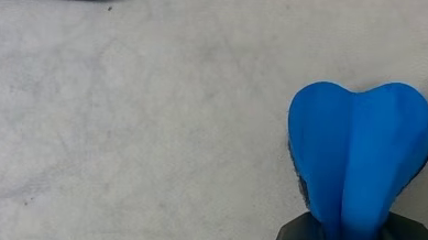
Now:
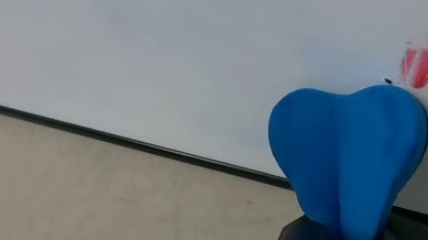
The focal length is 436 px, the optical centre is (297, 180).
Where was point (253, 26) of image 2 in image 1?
out of view
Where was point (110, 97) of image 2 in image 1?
out of view
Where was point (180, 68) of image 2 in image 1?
out of view
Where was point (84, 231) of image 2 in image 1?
out of view
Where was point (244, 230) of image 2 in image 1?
out of view
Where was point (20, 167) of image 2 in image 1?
out of view
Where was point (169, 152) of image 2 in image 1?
out of view
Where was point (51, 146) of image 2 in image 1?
out of view
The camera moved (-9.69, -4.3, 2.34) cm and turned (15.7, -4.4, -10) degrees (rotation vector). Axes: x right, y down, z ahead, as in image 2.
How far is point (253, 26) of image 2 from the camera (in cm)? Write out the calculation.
Match in image 1: out of view, so can't triangulate
Depth ≈ 10.2 cm
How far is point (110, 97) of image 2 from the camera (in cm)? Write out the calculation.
Match in image 1: out of view, so can't triangulate
Depth ≈ 13.8 cm
